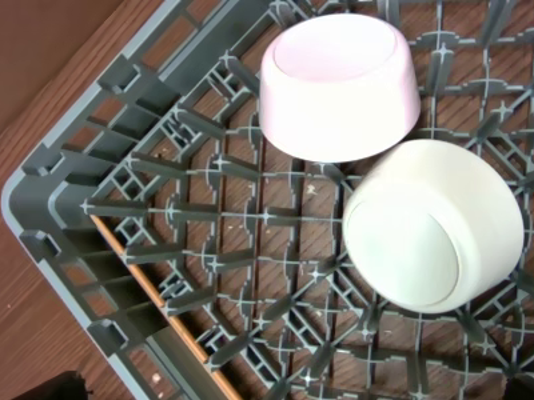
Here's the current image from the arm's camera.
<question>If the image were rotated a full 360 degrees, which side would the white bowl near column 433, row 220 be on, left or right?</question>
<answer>right</answer>
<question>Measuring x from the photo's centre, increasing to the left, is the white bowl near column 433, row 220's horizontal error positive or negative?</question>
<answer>negative</answer>
